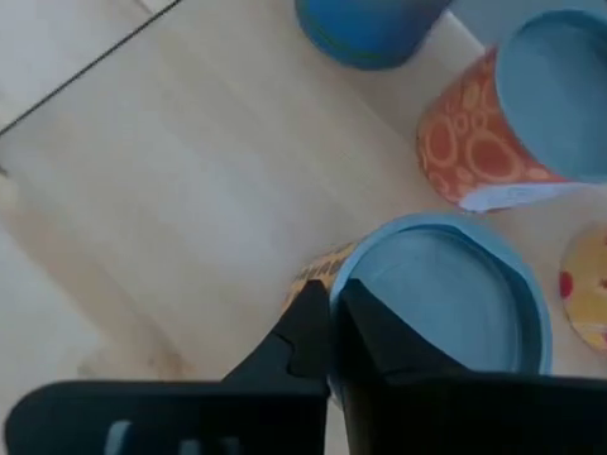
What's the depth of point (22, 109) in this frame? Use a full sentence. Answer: Seen from the camera, point (22, 109) lies at a depth of 20.1 cm.
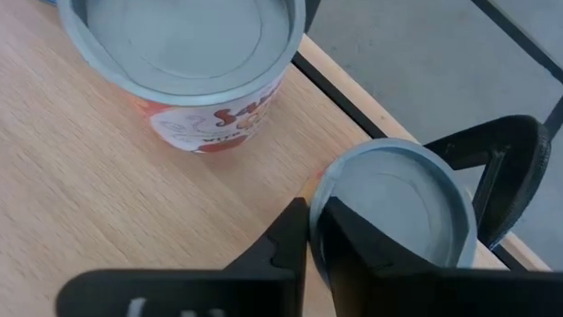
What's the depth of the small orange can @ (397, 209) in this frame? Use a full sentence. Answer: Seen from the camera, the small orange can @ (397, 209) lies at a depth of 10.9 cm.
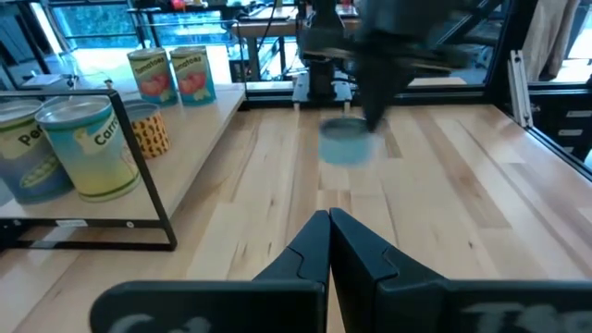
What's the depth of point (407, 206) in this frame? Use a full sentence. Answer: Seen from the camera, point (407, 206) lies at a depth of 37.9 cm.
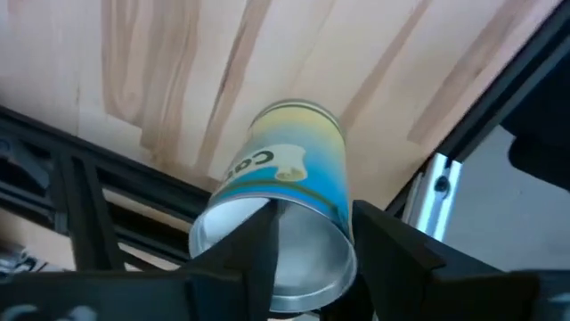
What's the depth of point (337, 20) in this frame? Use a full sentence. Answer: Seen from the camera, point (337, 20) lies at a depth of 16.4 cm.
